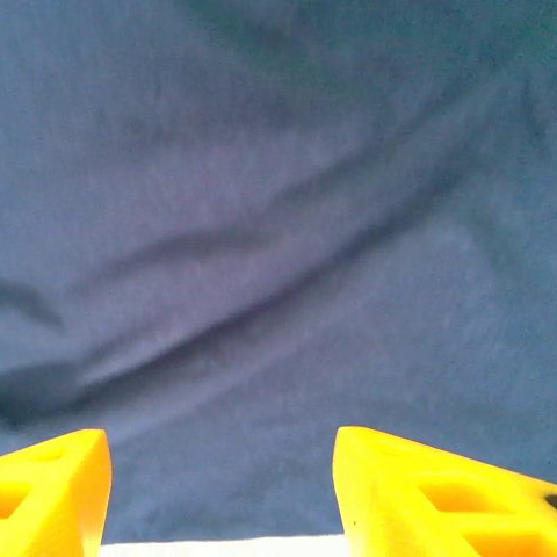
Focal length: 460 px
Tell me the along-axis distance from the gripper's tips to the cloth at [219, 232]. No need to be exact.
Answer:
About 0.09 m
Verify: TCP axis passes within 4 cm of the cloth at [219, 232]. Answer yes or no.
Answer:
Yes
